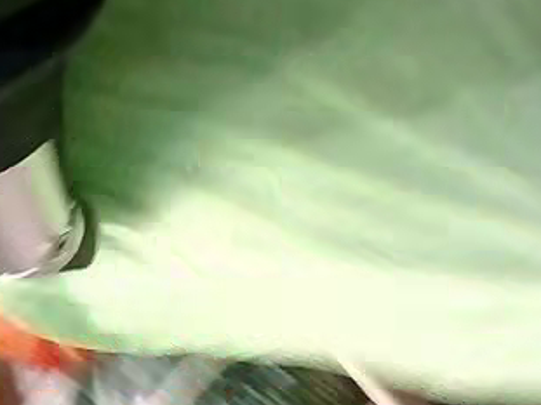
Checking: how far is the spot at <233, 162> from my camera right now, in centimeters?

11

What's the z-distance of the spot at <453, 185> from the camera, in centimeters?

11

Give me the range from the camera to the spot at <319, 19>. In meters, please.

0.11

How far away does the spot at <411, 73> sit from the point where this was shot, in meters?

0.11

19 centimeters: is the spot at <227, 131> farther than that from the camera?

No.

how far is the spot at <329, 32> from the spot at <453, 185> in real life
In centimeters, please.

4

